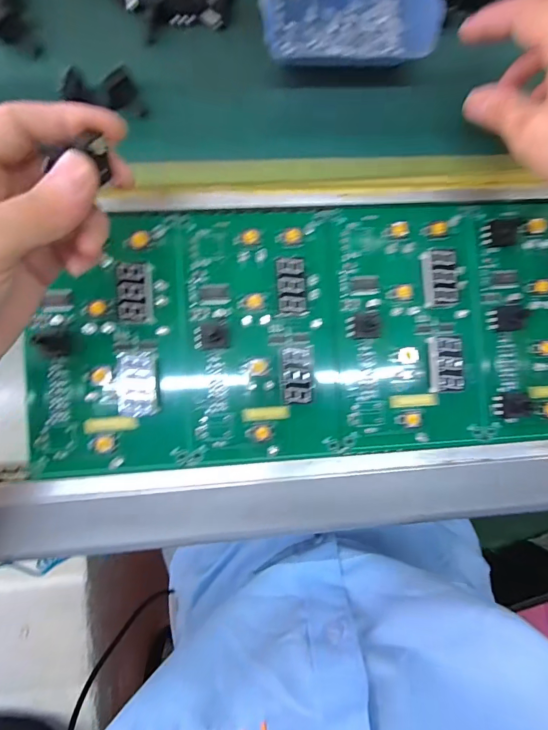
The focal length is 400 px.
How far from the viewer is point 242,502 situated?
0.840 ft

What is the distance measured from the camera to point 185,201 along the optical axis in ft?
0.88

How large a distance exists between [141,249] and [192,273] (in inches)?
1.47

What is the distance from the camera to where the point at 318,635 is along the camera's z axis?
0.765 ft

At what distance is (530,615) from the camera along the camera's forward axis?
39.86 inches

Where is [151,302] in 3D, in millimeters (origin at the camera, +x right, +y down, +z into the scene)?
(-78, -40, 262)

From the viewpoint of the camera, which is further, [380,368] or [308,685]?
[380,368]

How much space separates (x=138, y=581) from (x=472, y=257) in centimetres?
60.7

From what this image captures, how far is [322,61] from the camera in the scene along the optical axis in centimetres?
27.6

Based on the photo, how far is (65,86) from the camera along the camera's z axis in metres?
0.26

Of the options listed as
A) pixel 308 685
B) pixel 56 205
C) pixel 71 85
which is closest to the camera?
pixel 56 205

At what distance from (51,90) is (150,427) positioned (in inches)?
8.59

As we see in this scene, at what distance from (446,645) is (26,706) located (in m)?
0.54

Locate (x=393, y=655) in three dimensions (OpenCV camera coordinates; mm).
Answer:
(68, 164, 214)

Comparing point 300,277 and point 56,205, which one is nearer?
point 56,205

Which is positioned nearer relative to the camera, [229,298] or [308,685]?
[308,685]

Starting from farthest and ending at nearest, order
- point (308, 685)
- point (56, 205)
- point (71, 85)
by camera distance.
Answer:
point (71, 85) → point (308, 685) → point (56, 205)

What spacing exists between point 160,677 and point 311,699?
8.2cm

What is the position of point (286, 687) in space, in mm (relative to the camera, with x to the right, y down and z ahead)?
(8, 177, 212)

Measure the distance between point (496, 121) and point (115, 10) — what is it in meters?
0.25

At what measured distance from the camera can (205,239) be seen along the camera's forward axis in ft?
0.90

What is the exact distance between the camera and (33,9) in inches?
10.98

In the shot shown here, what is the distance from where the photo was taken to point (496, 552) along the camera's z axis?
1.00 m
